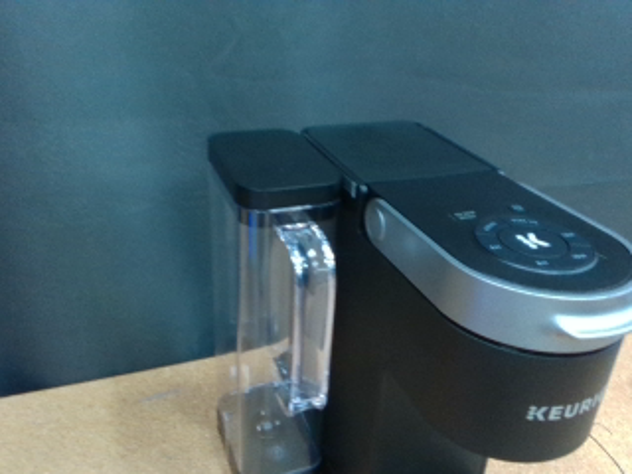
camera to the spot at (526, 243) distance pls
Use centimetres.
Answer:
Looks like 34.6 centimetres.
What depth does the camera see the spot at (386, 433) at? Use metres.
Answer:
That's 0.454 metres.
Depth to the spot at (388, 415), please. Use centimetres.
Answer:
That's 44.5 centimetres.
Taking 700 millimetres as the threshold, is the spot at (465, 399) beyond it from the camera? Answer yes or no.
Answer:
No
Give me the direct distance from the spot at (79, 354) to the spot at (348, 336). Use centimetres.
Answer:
approx 34.5 centimetres
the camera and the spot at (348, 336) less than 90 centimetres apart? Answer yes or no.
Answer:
Yes
